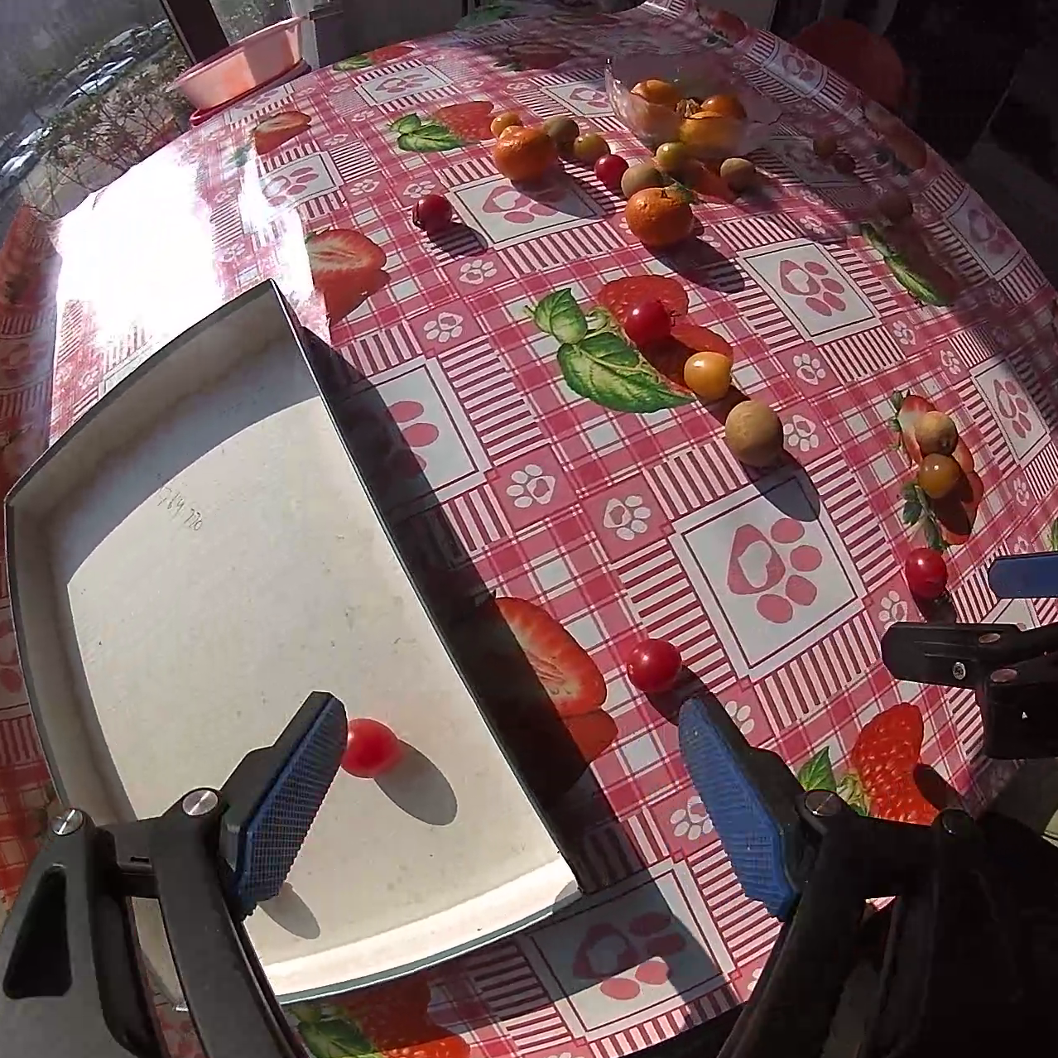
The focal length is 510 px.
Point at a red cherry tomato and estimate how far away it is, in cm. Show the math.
Location: (651, 662)
Opposite edges: (654, 639), (654, 692)
Size in pixels = 692 - 639 = 53 px
True size: about 1.9 cm
Distance from the camera = focal length * true size / size in pixels = 510 * 1.9 / 53 = 18.3 cm
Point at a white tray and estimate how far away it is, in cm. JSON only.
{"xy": [205, 569], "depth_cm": 20.1}
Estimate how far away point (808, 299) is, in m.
0.224
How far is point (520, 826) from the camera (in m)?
0.177
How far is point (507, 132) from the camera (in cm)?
24.2
